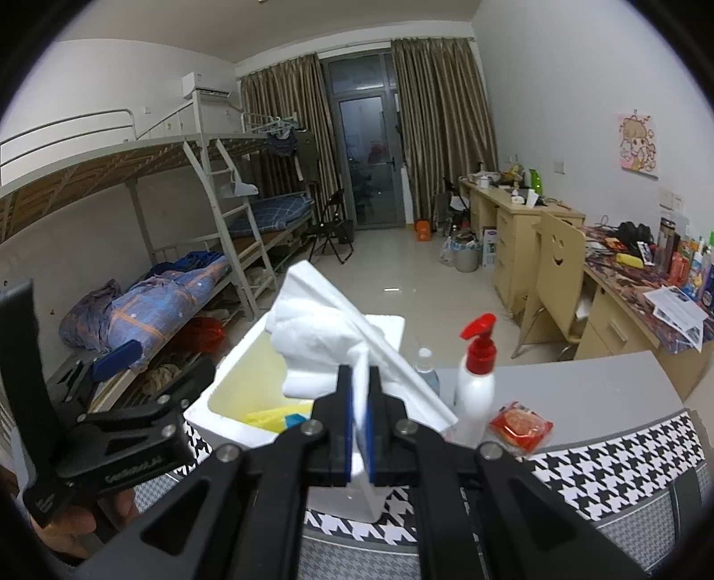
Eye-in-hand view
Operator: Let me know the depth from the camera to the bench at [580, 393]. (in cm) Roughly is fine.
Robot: It's 31 centimetres away.
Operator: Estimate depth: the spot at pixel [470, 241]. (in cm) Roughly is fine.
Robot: 226 centimetres or so.
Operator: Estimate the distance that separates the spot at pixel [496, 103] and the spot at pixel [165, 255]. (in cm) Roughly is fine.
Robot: I get 399 centimetres.
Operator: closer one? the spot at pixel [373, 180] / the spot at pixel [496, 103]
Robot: The spot at pixel [496, 103] is the nearer one.
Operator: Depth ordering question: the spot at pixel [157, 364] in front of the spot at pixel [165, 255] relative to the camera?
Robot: yes
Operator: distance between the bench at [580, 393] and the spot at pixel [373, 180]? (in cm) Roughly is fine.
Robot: About 374 centimetres, straight-line.
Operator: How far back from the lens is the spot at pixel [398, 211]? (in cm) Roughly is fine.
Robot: Looks like 371 centimetres.
